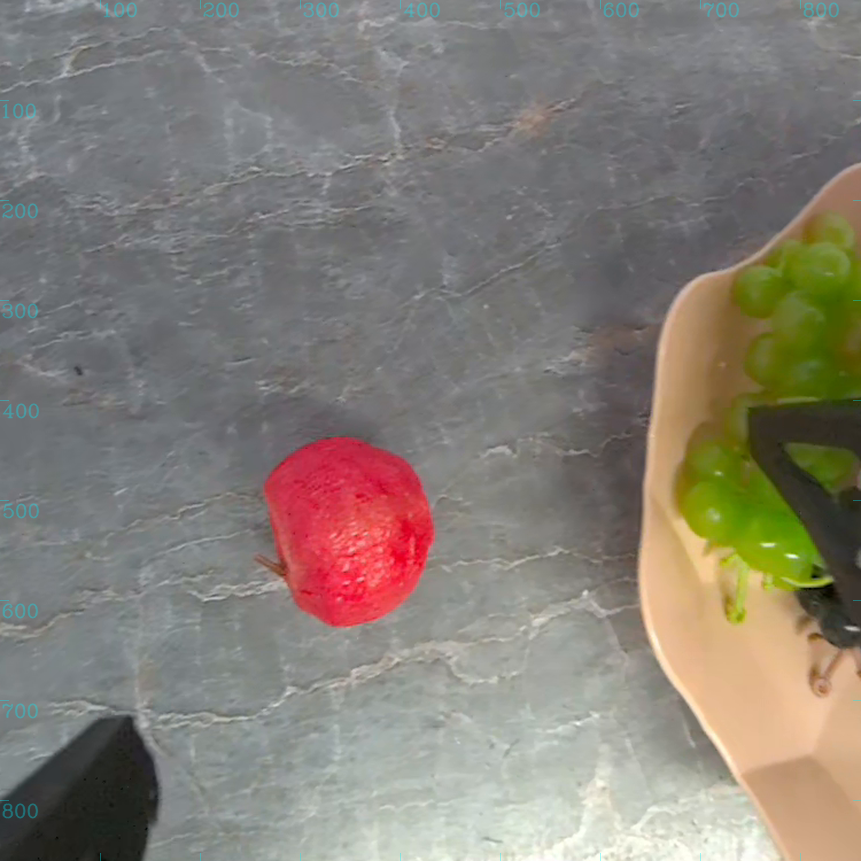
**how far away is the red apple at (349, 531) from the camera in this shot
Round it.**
0.24 m

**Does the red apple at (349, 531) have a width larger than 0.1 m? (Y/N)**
N

